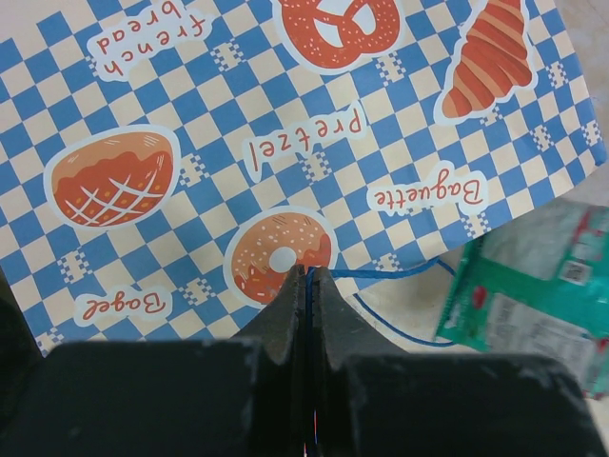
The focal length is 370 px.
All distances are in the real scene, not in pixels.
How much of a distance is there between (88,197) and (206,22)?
3.83 inches

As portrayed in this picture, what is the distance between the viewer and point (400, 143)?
17.9 centimetres

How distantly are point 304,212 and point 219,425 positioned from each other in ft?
0.491

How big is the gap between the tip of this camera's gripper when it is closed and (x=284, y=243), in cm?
3.5

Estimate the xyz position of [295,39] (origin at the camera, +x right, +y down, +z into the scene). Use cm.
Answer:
(-0.2, -8.7, 17.3)

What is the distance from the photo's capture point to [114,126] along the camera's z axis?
0.563 feet

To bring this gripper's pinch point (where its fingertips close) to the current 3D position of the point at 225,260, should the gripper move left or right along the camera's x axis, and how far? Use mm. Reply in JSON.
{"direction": "left", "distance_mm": 38}

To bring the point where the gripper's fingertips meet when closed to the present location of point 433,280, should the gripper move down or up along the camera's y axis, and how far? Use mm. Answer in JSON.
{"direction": "down", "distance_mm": 29}

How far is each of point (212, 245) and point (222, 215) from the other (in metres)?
0.015

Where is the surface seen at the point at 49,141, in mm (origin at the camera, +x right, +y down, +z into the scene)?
(-115, -39, 172)

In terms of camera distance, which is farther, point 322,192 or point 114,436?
point 322,192

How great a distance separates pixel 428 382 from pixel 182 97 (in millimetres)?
170

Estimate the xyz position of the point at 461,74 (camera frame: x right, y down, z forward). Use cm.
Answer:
(7.7, -7.3, 17.8)

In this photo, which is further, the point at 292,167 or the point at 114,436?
the point at 292,167

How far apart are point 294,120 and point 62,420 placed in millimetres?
159

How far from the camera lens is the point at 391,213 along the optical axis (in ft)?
0.599

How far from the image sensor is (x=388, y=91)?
0.583 feet

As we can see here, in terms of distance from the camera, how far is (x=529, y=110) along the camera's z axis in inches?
7.22

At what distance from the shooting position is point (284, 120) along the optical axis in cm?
17.5

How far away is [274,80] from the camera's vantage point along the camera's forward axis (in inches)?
6.83

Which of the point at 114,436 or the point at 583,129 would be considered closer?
the point at 114,436

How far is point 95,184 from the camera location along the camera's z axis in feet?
0.569

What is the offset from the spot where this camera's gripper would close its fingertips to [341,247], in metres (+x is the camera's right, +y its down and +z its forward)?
(0.018, -0.009, 0.033)

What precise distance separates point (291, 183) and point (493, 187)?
10.1cm

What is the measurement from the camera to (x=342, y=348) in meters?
0.077
